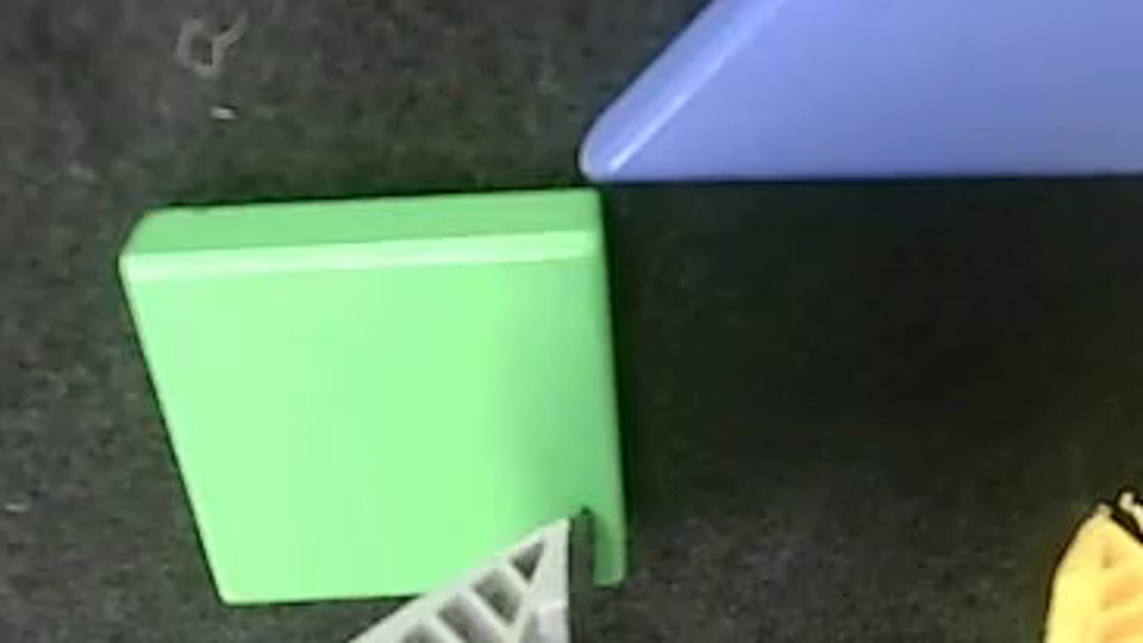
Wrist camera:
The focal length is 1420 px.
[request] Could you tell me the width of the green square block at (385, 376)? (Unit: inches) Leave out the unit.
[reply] 1.4
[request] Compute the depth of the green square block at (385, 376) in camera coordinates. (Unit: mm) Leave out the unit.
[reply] 109
